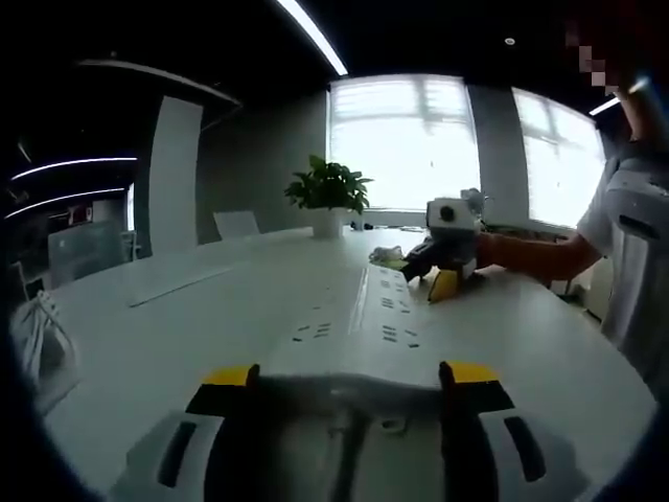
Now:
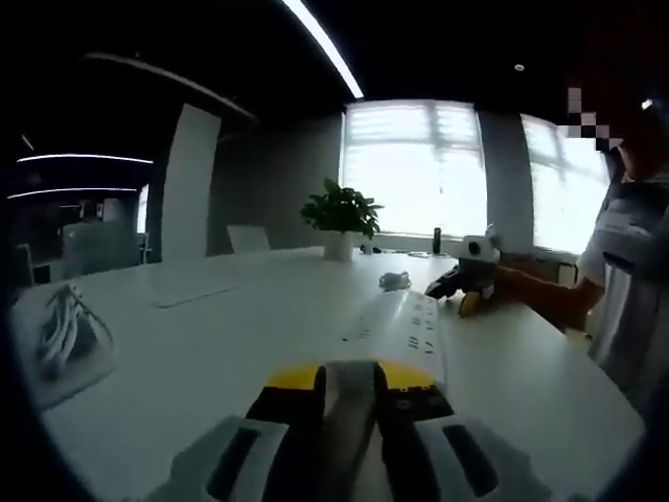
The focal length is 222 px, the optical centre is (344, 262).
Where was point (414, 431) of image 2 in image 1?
on the gripper
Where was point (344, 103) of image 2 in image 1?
[328, 80]
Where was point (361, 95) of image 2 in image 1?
[345, 72]
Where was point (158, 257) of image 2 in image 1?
[149, 252]
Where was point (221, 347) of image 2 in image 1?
[176, 352]
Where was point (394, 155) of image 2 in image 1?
[382, 130]
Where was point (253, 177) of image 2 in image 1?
[239, 162]
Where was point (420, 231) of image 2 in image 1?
[413, 206]
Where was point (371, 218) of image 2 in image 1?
[359, 192]
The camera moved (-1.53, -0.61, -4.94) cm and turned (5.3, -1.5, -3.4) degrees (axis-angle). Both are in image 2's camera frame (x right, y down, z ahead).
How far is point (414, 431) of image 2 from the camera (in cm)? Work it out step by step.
Same point in image 1: it moves with the camera, so can't triangulate
Estimated depth ≈ 5.4 cm
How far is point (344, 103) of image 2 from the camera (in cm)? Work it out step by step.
Same point in image 1: (328, 80)
Lens distortion: too large to triangulate
Estimated depth ≈ 236.6 cm
